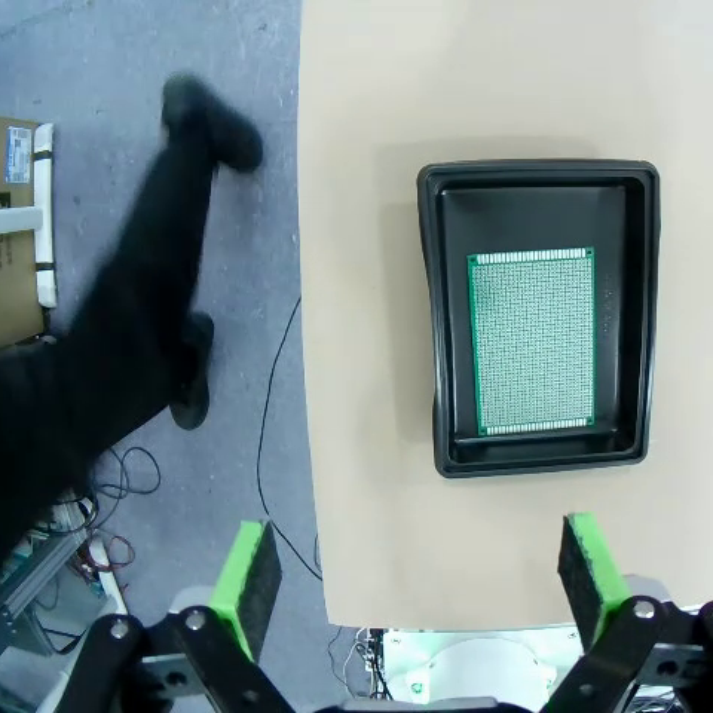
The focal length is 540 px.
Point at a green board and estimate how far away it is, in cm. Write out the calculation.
Position in the image: (532, 297)
Edges: (472, 345), (595, 338)
Size in pixels = √((595 - 472)² + (345 - 338)²) = 123 px
Physical size ≈ 8.0 cm
Depth = focal length · physical size / size in pixels = 540 · 8.0 / 123 = 35.1 cm
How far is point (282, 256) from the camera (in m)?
1.194
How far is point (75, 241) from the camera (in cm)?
117.2
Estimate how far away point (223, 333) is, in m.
1.248
